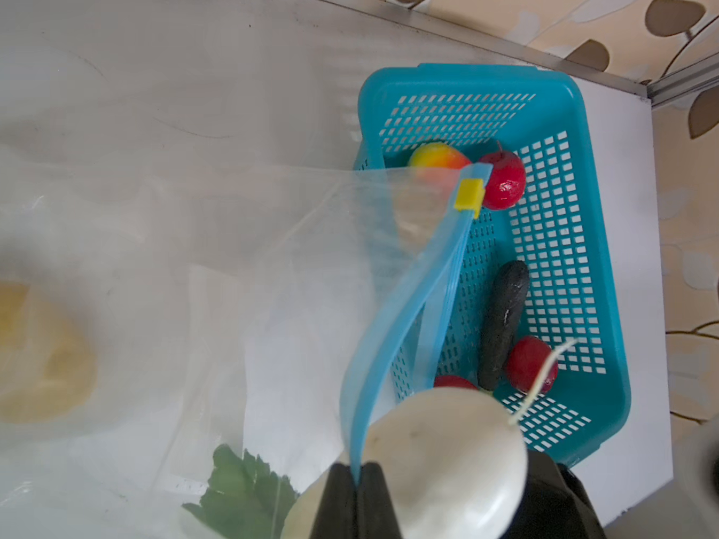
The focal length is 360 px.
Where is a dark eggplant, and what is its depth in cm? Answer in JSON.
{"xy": [502, 321], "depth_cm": 41.0}
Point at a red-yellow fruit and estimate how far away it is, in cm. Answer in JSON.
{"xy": [435, 157], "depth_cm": 36.5}
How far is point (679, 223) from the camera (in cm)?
63.5
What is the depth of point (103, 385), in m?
0.280
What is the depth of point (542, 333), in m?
0.439
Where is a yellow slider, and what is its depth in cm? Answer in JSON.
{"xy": [468, 193], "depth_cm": 16.0}
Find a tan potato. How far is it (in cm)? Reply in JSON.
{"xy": [17, 349], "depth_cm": 25.9}
